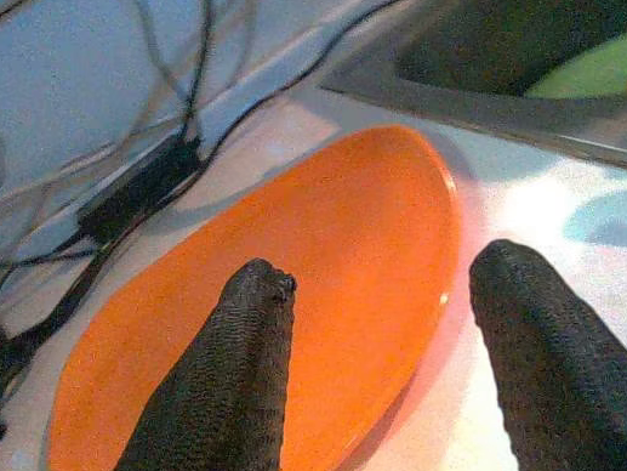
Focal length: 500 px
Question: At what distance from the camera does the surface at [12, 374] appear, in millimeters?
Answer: 352

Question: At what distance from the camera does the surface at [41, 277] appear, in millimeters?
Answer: 476

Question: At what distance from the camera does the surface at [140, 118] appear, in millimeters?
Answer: 498

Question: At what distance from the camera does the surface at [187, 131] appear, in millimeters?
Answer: 500

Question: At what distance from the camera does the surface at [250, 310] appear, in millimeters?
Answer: 81

